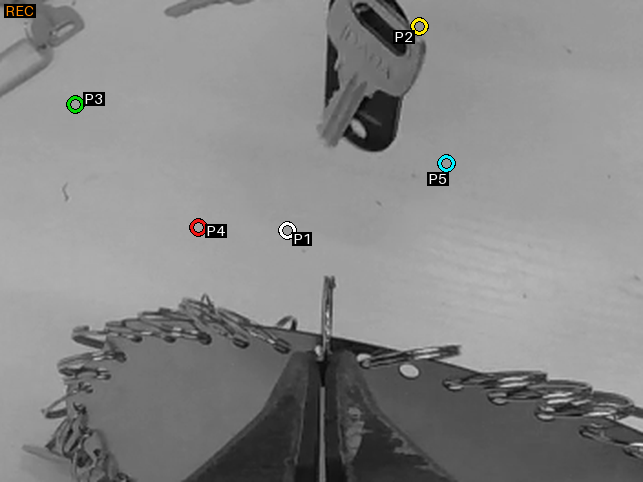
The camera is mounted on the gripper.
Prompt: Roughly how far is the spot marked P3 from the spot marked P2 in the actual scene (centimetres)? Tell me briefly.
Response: About 17.1 cm apart.

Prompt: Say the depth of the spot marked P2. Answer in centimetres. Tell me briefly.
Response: The camera is 35.9 cm from the spot marked P2.

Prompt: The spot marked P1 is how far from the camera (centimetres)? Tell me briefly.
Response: 29.7 cm, roughly.

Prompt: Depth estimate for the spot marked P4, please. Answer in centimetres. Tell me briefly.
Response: Around 30.0 cm.

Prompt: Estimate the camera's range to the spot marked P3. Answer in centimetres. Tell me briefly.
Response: The spot marked P3 sits about 34.2 cm away.

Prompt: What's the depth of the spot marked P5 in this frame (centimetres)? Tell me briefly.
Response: 31.1 cm, roughly.

